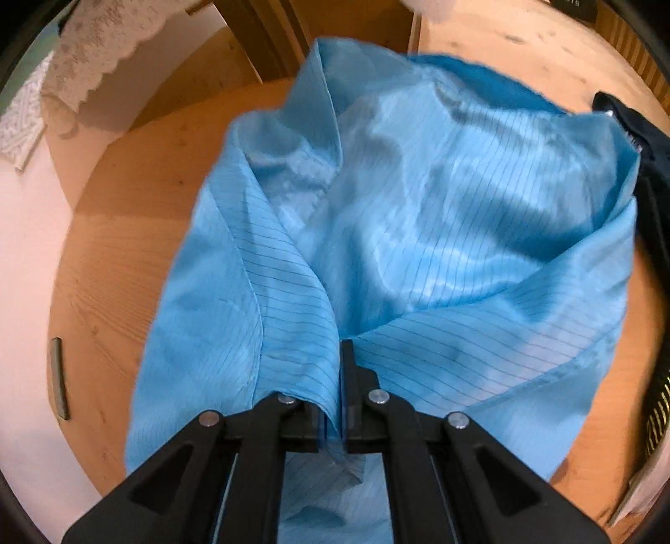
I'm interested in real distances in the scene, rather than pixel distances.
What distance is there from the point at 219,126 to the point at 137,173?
0.570ft

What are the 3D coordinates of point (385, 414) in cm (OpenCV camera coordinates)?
(1.6, 4.3, 7.2)

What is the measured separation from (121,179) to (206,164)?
0.804 feet

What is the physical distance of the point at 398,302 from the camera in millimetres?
128

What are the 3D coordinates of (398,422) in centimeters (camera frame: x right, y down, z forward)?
(2.0, 4.3, 6.7)

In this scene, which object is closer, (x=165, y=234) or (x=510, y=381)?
(x=510, y=381)

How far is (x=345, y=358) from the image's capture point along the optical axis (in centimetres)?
10.6

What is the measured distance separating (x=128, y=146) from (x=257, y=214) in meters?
0.463

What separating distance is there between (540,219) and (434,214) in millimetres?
75

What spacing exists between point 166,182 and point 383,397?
12.95 inches

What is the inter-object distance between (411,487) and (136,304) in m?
0.302

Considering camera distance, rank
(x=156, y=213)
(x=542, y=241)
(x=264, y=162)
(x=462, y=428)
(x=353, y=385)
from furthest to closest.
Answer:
(x=156, y=213) > (x=264, y=162) > (x=542, y=241) > (x=353, y=385) > (x=462, y=428)

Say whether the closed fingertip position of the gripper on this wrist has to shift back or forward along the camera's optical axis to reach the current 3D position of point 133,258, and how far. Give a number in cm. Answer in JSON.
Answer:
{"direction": "forward", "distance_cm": 11.9}

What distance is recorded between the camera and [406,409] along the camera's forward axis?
2.86 inches

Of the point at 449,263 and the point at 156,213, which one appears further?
the point at 156,213

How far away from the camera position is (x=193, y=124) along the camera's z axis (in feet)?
0.911

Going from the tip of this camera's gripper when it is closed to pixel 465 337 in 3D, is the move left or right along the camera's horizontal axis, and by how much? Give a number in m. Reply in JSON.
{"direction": "right", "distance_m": 0.060}

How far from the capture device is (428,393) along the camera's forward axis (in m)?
0.103

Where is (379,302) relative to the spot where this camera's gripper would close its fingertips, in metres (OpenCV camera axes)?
(0.023, -0.024, 0.002)

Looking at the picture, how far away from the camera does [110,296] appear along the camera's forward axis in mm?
251

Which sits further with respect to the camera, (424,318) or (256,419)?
(424,318)

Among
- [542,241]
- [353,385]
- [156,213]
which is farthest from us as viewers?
[156,213]

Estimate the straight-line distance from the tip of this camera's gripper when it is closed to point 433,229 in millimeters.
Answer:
87

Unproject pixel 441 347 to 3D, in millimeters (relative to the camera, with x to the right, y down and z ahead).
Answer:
(50, 32, 109)

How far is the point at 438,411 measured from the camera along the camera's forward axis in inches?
3.88

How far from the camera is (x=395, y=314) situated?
128 millimetres

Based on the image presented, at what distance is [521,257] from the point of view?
133mm
